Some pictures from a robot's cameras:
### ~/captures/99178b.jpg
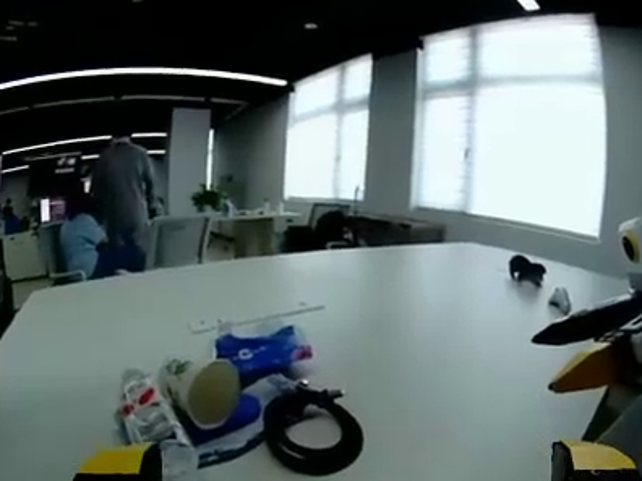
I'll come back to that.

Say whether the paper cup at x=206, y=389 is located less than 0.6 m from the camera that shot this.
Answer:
Yes.
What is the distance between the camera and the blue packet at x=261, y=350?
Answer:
0.45 m.
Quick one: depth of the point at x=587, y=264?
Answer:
1.85 m.
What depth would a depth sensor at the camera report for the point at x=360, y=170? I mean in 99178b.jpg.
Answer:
3.79 m.
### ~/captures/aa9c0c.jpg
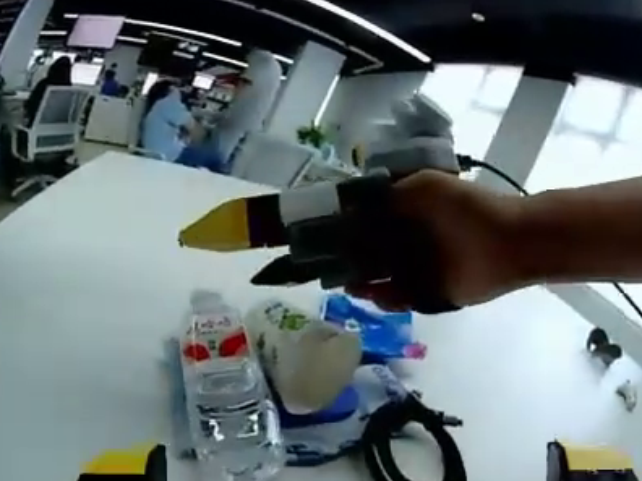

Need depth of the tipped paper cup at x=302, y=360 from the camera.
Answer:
0.22 m.
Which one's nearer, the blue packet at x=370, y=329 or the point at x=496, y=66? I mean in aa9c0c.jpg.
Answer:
The blue packet at x=370, y=329.
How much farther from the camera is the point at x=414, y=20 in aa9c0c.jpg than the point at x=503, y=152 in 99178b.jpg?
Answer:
1.27 m.
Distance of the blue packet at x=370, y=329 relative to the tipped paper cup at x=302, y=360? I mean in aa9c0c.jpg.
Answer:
0.17 m.
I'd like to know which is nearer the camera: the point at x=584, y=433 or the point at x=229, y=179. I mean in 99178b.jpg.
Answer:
The point at x=584, y=433.
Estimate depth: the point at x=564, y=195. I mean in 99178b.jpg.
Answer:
2.01 m.
